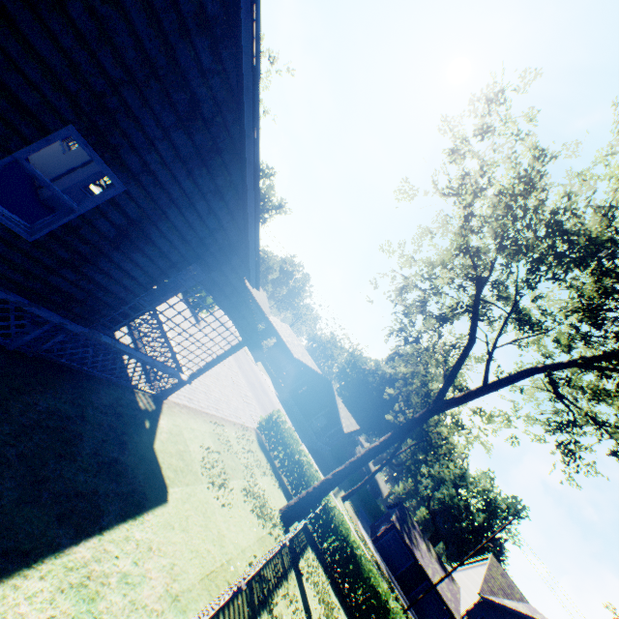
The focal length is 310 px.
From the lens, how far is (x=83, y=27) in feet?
11.1

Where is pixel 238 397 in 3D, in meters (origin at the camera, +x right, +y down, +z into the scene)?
(-4.49, 5.58, 19.53)

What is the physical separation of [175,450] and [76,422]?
339 centimetres

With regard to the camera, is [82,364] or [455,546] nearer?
[82,364]

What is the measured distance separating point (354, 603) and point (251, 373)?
19.3 metres

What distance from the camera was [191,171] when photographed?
5.19 m

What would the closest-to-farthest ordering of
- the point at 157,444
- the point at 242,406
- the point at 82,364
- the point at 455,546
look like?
the point at 82,364 < the point at 157,444 < the point at 242,406 < the point at 455,546

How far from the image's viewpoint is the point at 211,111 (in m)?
4.70

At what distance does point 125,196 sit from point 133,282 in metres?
1.88

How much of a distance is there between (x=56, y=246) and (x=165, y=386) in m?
6.03

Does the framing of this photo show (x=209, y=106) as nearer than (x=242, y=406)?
Yes

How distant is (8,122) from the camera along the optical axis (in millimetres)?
3598

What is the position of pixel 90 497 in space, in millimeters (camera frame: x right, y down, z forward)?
(-3832, 3291, 5414)

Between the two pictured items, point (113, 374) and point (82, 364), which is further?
point (113, 374)

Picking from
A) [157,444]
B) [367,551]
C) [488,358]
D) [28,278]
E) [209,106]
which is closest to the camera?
[209,106]

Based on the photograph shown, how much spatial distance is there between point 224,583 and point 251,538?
8.97ft

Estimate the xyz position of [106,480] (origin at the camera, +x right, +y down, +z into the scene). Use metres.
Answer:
(-3.92, 3.30, 5.98)

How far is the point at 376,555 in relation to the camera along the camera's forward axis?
3334cm

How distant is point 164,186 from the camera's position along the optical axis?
512 centimetres

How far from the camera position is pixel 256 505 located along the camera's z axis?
11.7 m

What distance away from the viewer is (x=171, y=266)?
21.0 feet

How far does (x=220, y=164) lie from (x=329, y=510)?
17270 mm

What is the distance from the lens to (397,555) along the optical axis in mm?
35906
